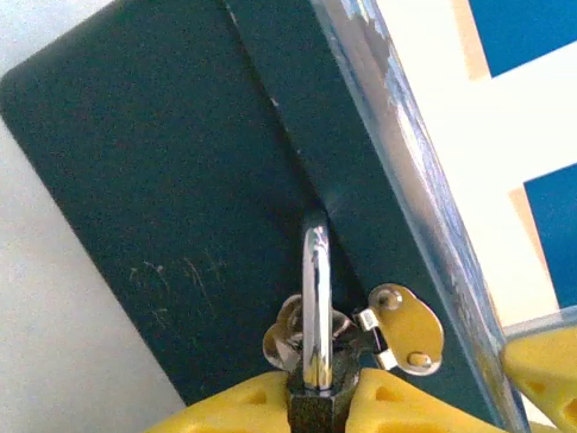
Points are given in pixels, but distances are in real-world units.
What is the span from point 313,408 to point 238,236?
0.133 ft

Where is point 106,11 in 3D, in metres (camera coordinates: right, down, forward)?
(-0.035, -0.040, 0.093)

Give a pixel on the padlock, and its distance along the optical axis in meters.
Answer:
[314,350], 0.075 meters

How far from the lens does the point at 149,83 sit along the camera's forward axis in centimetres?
9.4

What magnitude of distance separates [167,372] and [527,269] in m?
0.517

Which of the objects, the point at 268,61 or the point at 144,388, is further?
the point at 144,388

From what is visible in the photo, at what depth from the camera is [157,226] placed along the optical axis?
10.6cm

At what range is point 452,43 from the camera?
0.345 meters

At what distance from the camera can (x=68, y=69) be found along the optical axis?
0.320 ft

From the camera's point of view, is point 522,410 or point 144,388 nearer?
point 144,388

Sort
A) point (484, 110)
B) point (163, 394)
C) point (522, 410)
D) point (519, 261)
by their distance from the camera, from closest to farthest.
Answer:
point (163, 394)
point (522, 410)
point (484, 110)
point (519, 261)

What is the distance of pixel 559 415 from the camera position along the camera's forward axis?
135 millimetres

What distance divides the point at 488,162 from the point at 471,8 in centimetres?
14.7

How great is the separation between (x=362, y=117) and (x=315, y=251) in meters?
0.025

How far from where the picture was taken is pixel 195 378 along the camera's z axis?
121mm

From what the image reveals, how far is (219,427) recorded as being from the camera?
2.77 inches

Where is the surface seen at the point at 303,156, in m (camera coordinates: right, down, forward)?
(0.003, -0.011, 0.087)

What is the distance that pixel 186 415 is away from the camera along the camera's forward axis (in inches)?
2.88
